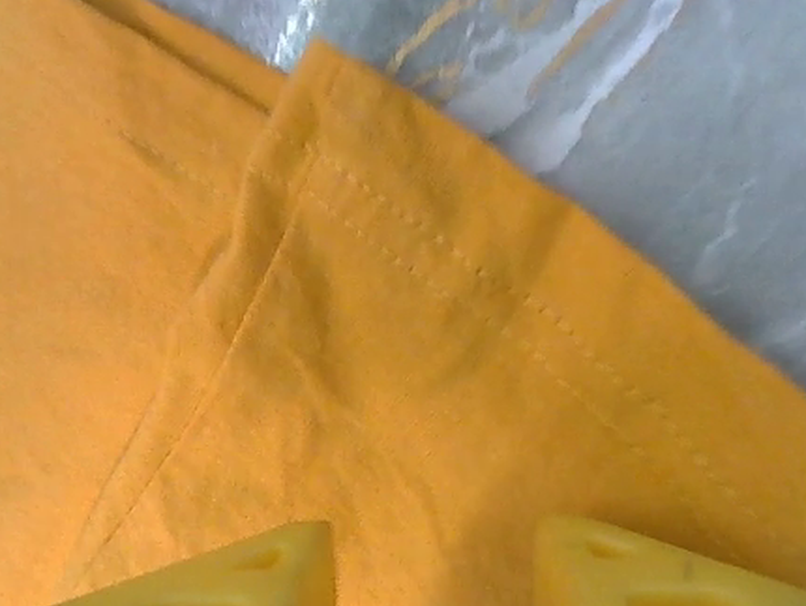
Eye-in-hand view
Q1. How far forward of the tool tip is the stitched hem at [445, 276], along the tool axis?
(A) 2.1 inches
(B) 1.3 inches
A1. (B)

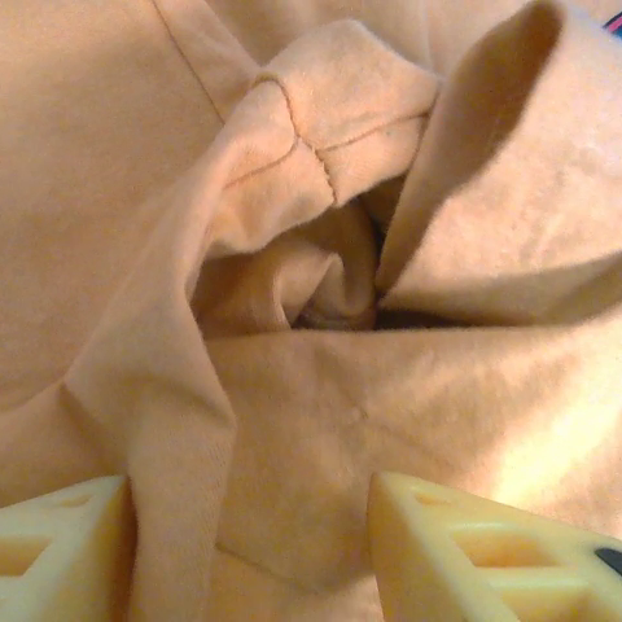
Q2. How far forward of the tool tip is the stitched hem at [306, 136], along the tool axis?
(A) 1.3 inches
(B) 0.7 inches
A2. (B)

